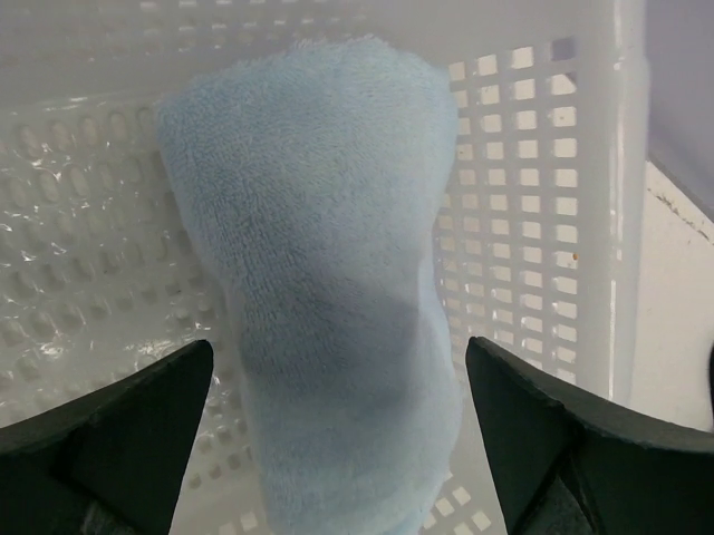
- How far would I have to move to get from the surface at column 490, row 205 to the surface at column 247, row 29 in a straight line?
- 0.119 m.
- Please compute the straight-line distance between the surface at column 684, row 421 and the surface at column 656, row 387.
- 0.092 m.
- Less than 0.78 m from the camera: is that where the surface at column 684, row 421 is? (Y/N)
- Y.
